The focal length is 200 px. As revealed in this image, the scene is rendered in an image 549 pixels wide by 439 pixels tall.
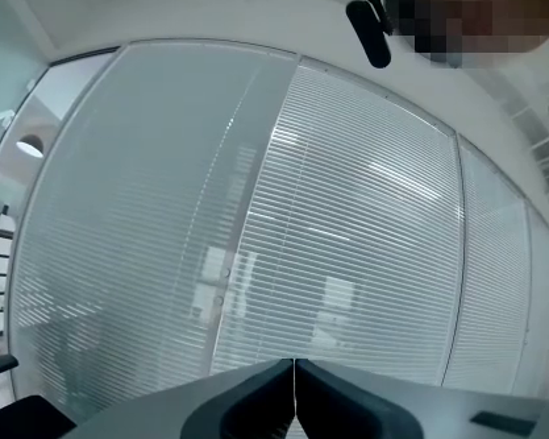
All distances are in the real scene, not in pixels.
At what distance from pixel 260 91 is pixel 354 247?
0.81m

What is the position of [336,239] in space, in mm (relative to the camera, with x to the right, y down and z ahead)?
(227, 68, 708)

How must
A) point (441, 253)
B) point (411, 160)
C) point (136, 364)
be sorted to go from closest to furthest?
point (136, 364) < point (441, 253) < point (411, 160)

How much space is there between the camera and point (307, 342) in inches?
23.07

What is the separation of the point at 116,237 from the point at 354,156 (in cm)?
99.5

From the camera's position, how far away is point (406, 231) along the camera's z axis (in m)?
0.74

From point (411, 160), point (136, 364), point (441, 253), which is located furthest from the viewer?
point (411, 160)

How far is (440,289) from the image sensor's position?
68.2cm

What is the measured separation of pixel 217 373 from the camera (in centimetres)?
53.1

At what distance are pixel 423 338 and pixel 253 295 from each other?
2.444 feet

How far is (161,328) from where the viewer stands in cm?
56.3

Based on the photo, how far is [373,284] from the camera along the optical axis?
0.67 meters

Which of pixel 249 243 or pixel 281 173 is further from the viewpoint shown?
pixel 281 173

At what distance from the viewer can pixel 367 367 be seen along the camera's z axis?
0.56 m

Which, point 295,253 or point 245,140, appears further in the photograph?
point 245,140

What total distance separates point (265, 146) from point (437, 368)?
1.24m

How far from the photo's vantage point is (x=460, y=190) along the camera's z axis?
2.807 feet

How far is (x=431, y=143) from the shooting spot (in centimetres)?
92.5

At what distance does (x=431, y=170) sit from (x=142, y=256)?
133.6 centimetres

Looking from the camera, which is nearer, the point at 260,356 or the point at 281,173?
the point at 260,356

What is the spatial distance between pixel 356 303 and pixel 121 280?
854mm

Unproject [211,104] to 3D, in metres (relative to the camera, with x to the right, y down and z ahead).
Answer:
(-0.278, -0.513, 0.845)

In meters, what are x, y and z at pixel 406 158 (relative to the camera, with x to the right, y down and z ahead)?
(0.626, -0.321, 0.862)
